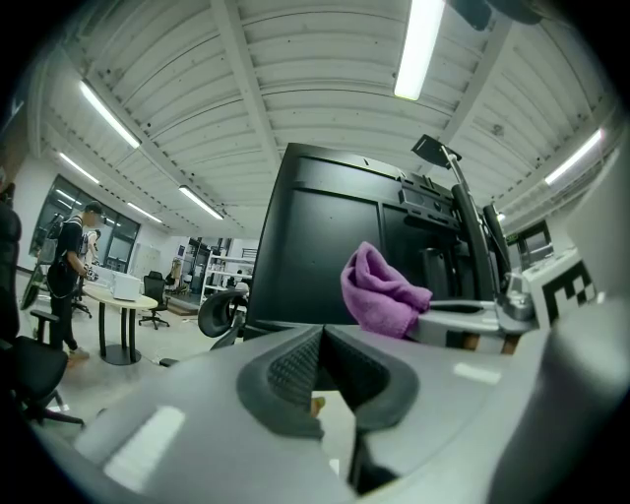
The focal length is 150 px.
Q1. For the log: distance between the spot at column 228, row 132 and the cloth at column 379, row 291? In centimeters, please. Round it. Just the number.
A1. 221

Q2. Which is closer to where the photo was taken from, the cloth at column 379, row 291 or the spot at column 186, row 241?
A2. cloth at column 379, row 291

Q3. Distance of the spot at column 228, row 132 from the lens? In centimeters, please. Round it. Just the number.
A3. 134

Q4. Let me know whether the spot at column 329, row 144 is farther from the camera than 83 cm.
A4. yes

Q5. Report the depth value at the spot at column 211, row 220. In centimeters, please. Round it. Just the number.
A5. 351

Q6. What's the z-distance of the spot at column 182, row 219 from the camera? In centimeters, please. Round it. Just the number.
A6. 340

